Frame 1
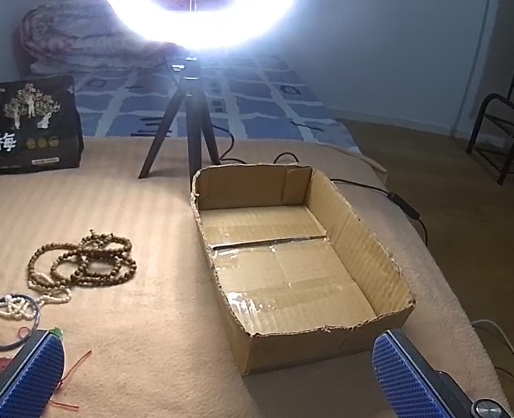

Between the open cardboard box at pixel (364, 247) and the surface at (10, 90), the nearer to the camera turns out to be the open cardboard box at pixel (364, 247).
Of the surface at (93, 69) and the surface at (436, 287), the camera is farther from the surface at (93, 69).
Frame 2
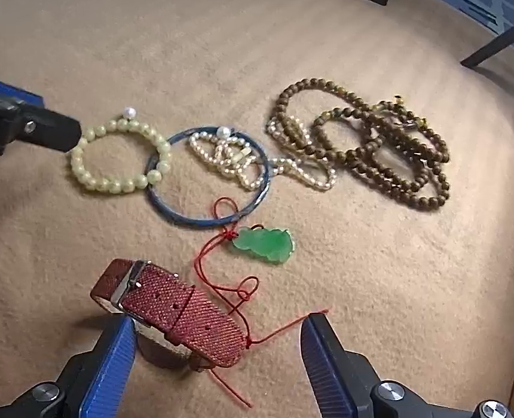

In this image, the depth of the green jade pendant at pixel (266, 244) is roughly 18 cm.
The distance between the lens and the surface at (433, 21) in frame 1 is 159 cm.
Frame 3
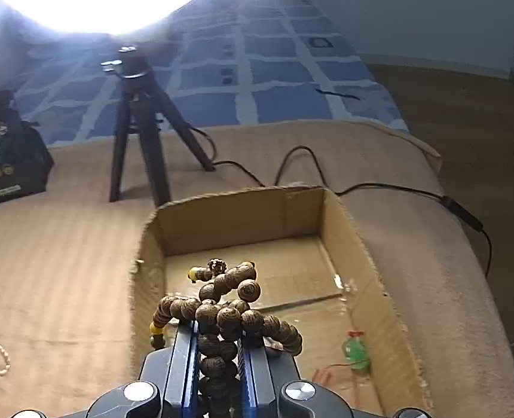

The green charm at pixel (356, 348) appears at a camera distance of 27 cm.
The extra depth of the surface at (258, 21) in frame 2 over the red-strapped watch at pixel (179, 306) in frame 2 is 19 cm.
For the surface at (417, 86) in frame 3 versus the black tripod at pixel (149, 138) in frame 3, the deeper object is the surface at (417, 86) in frame 3.
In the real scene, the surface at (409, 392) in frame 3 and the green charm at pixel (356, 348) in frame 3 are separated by 7 cm, point to point.
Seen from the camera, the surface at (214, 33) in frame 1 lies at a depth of 42 cm.
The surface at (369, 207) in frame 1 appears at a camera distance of 56 cm.
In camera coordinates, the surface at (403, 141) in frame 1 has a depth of 176 cm.
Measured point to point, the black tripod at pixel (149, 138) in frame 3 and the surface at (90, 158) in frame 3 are 21 cm apart.
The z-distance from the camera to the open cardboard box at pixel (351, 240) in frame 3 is 29 cm.
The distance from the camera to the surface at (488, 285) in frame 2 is 19 cm.
